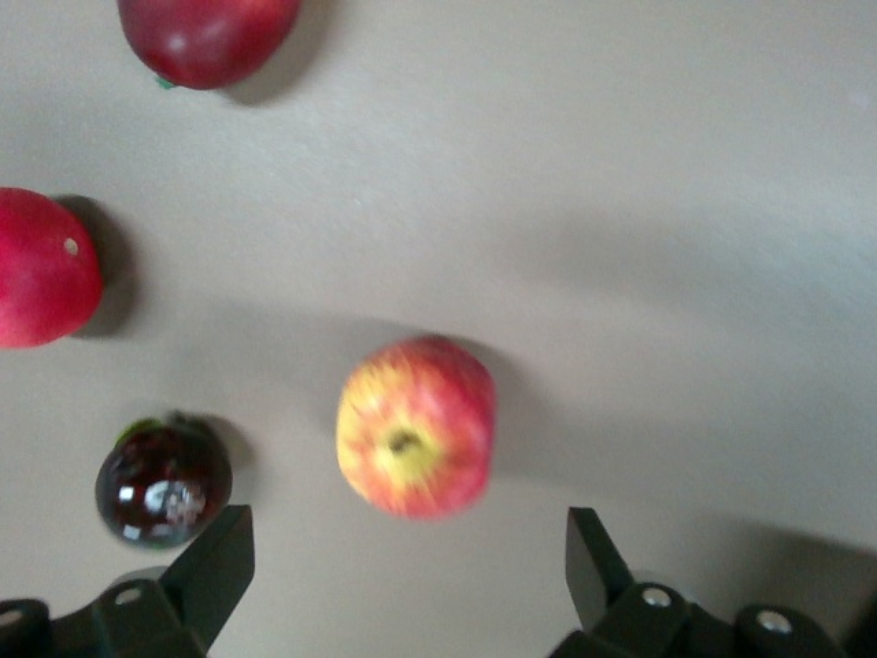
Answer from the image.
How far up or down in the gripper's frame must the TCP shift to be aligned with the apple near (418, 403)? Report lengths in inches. 1.3 in up
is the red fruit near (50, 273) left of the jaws Yep
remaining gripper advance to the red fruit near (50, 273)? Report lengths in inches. Around 2.9 in
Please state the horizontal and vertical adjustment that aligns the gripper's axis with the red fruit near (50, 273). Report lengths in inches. 6.4 in to the left; 3.3 in up
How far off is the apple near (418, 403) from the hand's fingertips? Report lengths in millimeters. Around 51 mm
